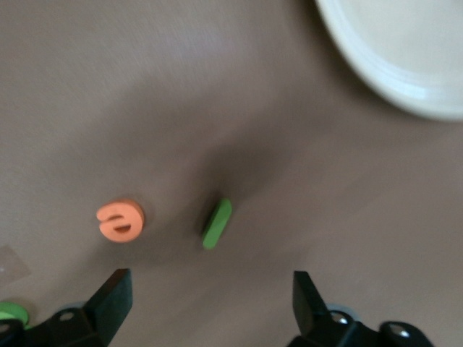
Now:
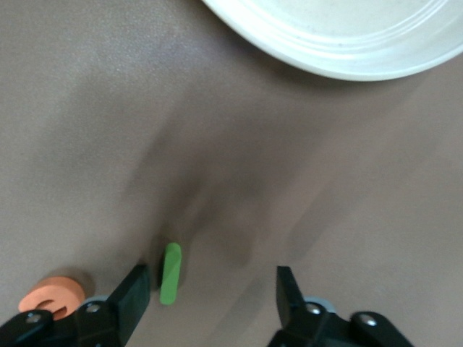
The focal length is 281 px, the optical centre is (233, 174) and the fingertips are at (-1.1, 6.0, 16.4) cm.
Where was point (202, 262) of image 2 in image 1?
[245, 225]
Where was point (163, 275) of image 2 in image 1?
[211, 225]
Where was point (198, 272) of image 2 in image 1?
[237, 230]
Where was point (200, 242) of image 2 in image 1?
[247, 207]
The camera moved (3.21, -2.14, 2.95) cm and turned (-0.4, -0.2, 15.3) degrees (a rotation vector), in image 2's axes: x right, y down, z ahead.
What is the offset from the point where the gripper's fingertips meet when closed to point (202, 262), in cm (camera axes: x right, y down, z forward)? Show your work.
In image 1: (245, 225)
Lens distortion: small
Without the rotation = (245, 225) rotated by (0.4, 0.2, -15.3) degrees = (259, 218)
Shift in x = 259 - 202 = 57 px
Pixels from centre = 259 - 233 = 26 px
Depth = (focal length * move right - pixels from centre * move ahead) / shift = (281 * 3.21 - 26 * 2.95) / 57 = (902.01 - 76.7) / 57 = 825.31 / 57 = 14.5 cm
Right of the camera = (x - centre x) * depth / focal length = (202 - 233) * 14.5 / 281 = -1.6 cm
Down from the camera = (y - centre y) * depth / focal length = (262 - 174) * 14.5 / 281 = 4.5 cm
Offset = (right, down, depth) - fingertips = (-1.6, 4.5, 14.5) - (-1.1, 6.0, 16.4) = (-0.5, -1.5, -1.9) cm
Is that point where the fingertips would close? maybe
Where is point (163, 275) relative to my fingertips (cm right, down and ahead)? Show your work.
In image 1: (211, 225)
Lens distortion: small
Without the rotation = (211, 225) rotated by (0.4, 0.2, -15.3) degrees = (226, 227)
Shift in x = 226 - 163 = 63 px
Pixels from centre = 226 - 233 = -7 px
Depth = (focal length * move right - pixels from centre * move ahead) / shift = (281 * 3.21 - (-7) * 2.95) / 63 = (902.01 - (-20.65)) / 63 = 922.66 / 63 = 14.6 cm
Right of the camera = (x - centre x) * depth / focal length = (163 - 233) * 14.6 / 281 = -3.6 cm
Down from the camera = (y - centre y) * depth / focal length = (275 - 174) * 14.6 / 281 = 5.2 cm
Offset = (right, down, depth) - fingertips = (-3.6, 5.2, 14.6) - (-1.1, 6.0, 16.4) = (-2.5, -0.8, -1.8) cm
Is that point where the fingertips would close? maybe
